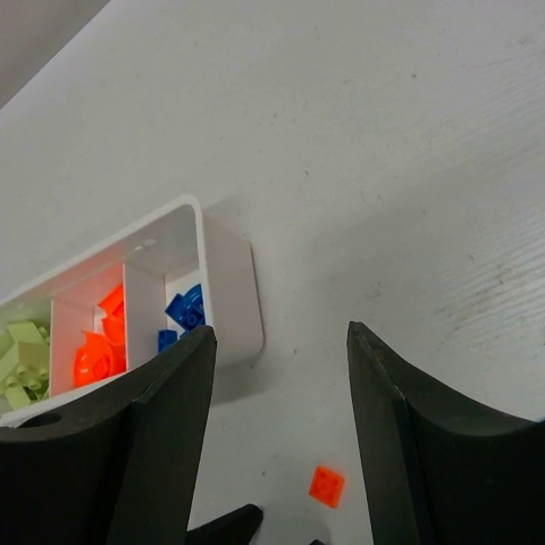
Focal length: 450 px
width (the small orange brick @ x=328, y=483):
0.017 m
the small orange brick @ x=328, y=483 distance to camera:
0.239 m
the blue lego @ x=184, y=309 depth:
0.290 m
